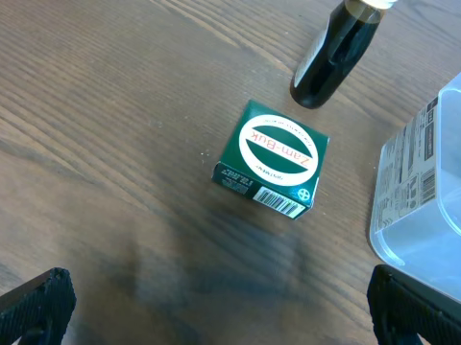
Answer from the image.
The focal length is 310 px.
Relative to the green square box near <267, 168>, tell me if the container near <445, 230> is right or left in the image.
Right
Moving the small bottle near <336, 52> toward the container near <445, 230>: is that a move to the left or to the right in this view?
Right
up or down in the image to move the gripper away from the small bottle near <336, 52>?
Down
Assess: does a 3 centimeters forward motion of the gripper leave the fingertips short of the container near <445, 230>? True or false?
True
